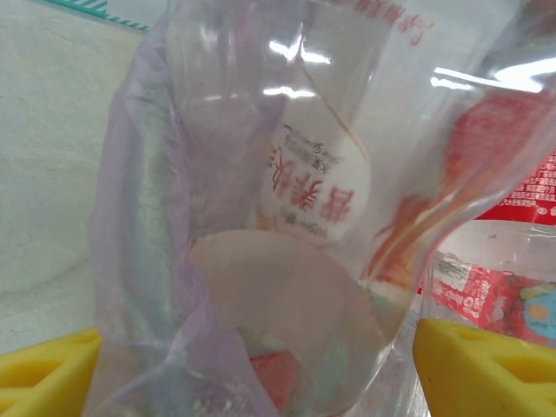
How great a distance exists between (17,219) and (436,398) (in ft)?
1.09

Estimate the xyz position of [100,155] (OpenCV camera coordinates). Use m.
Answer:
(-0.178, -0.055, 0.349)

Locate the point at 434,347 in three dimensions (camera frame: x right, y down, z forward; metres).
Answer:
(0.039, 0.033, 0.082)

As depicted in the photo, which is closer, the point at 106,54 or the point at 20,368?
the point at 20,368

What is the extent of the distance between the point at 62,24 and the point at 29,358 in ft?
1.49

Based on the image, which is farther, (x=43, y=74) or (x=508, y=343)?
(x=43, y=74)

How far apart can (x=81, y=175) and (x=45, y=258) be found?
0.285 feet

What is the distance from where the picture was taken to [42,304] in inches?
10.67

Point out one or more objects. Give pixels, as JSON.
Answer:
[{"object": "red-labelled bottle", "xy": [504, 291]}, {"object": "clear bottle", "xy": [347, 130]}, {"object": "lavender bag", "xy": [140, 226]}]

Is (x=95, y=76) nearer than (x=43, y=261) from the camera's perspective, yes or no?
No

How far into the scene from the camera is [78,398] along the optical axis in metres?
0.07

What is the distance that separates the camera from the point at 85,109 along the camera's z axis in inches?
14.28

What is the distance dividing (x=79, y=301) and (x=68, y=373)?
25.7 centimetres

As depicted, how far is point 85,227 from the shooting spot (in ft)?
1.02

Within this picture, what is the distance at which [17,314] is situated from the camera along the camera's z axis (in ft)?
0.86

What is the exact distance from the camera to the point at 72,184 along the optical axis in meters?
0.32

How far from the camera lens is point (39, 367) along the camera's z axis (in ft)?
0.23

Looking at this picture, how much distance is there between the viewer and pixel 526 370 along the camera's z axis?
0.230ft
